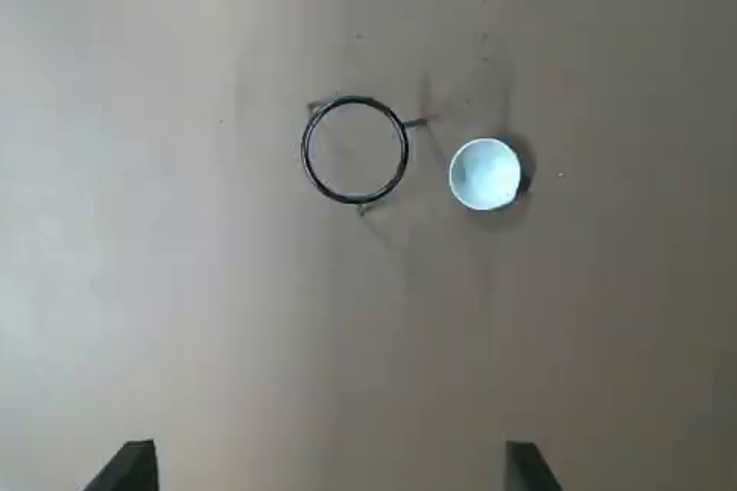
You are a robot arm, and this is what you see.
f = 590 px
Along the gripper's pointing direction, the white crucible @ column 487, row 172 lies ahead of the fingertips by 41.9 cm.
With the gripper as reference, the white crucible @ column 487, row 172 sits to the right.
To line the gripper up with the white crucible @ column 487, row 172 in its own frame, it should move 12.0 cm to the right and 7.4 cm up.
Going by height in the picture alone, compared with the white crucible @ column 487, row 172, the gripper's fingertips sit lower.
